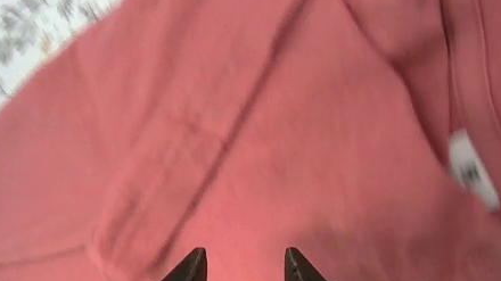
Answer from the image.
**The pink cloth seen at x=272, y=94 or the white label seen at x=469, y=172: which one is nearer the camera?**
white label

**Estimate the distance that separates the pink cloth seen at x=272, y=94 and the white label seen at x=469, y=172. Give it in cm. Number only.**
8

